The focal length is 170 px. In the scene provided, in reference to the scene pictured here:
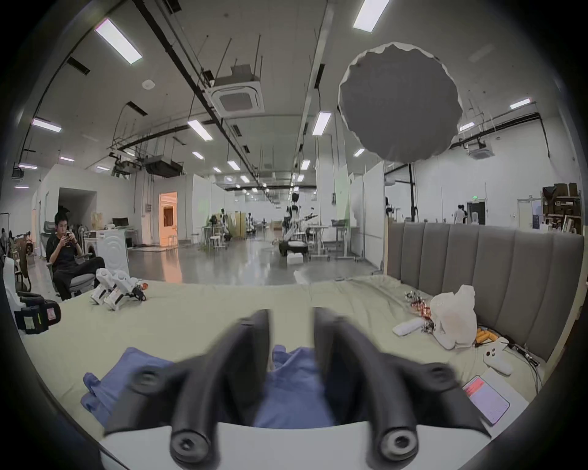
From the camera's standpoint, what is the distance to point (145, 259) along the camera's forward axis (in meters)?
3.79

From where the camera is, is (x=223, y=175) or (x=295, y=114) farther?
(x=223, y=175)

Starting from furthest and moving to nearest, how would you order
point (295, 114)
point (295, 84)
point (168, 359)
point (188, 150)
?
point (188, 150)
point (295, 114)
point (295, 84)
point (168, 359)

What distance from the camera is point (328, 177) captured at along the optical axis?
5763mm

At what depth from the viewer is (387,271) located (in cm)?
102.6

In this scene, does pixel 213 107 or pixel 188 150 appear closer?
pixel 213 107

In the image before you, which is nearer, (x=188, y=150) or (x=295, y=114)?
(x=295, y=114)

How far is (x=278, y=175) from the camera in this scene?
752.6 centimetres

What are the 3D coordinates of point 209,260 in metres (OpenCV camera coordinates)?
(-2.012, 0.603, 3.822)

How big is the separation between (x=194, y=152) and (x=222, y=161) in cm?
133.6

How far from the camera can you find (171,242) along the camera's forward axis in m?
5.76

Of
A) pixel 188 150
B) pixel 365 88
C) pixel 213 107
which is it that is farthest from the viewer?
pixel 188 150

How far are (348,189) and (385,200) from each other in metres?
1.35

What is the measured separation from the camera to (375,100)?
0.79m

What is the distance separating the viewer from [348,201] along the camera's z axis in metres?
3.69

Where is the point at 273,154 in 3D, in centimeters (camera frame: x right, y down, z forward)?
(-93.9, -369.4, 734.4)

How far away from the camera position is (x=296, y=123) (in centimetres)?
563.7

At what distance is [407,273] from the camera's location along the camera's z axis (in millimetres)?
824

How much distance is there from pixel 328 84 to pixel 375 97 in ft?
13.87

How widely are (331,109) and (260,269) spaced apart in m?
5.40

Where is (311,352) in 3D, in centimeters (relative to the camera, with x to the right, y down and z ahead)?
(4.5, 30.7, 38.9)

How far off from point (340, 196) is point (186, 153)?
21.194 feet

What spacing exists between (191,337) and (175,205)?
7307 mm
